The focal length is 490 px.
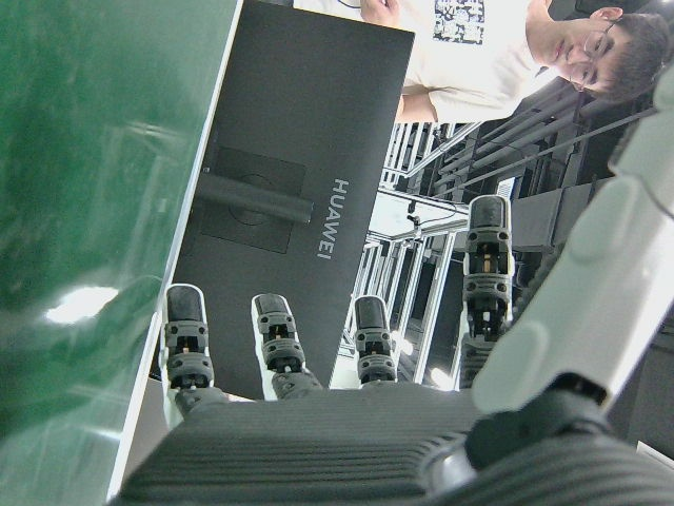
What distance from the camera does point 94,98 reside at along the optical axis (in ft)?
0.348

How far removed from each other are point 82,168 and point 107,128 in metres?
0.014

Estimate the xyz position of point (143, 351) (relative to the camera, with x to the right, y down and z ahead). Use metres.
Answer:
(-0.085, 0.042, 0.214)

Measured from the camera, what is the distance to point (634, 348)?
70mm

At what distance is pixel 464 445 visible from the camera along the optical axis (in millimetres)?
75

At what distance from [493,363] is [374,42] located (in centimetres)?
65.2

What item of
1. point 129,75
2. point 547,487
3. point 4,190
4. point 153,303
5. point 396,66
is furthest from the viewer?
point 396,66

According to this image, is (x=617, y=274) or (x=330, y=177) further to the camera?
(x=330, y=177)

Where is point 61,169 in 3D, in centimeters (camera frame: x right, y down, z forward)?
(-5.6, -1.8, 9.9)

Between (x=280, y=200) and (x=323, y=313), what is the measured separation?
0.171 metres

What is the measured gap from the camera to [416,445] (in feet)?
0.253

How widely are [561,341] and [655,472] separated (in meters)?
0.020

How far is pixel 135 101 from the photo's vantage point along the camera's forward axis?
130 mm

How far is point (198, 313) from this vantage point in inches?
7.80

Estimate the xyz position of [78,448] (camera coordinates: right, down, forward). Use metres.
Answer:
(-0.080, 0.059, 0.149)

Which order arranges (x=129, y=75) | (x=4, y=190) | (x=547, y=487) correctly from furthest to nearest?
1. (x=129, y=75)
2. (x=4, y=190)
3. (x=547, y=487)

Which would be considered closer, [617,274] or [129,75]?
[617,274]

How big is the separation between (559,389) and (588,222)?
0.026 metres

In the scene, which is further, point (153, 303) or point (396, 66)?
point (396, 66)

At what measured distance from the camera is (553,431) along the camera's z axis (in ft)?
0.212

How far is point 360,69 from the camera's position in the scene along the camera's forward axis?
2.150ft

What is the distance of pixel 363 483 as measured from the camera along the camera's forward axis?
0.070 metres
